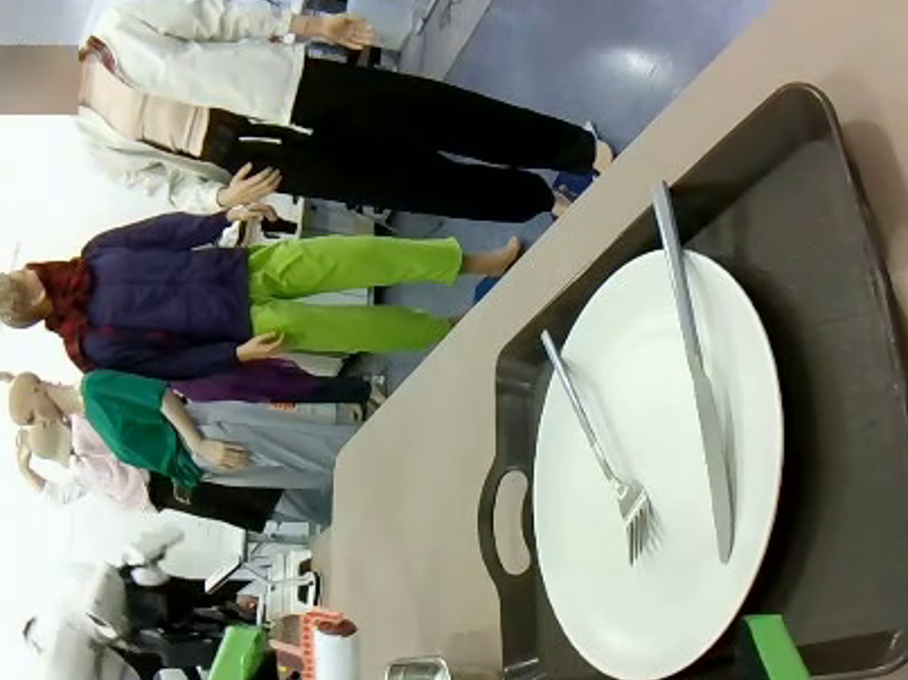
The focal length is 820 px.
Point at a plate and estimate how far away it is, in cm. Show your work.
Position in the image: (645, 618)
Edge pixels: (659, 253), (659, 678)
Apparent size = 678 - 253 = 425 px
Real size: about 25.1 cm
Depth = focal length * real size / apparent size = 820 * 25.1 / 425 = 48.4 cm
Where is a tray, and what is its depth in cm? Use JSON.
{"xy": [771, 201], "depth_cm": 42.6}
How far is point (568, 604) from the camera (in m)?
0.541
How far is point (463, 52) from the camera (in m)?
3.568
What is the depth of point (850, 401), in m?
0.363
